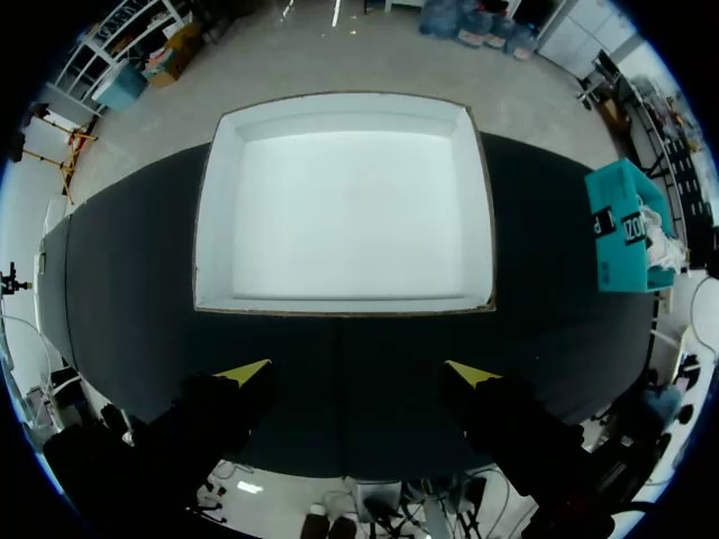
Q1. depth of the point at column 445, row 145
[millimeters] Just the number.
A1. 349

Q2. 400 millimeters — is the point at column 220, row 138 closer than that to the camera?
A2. yes

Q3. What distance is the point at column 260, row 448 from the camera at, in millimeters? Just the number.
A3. 352

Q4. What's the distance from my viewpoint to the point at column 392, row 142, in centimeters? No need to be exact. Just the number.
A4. 35

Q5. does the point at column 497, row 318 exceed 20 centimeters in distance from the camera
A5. yes

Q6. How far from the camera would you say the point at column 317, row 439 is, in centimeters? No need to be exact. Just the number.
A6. 35

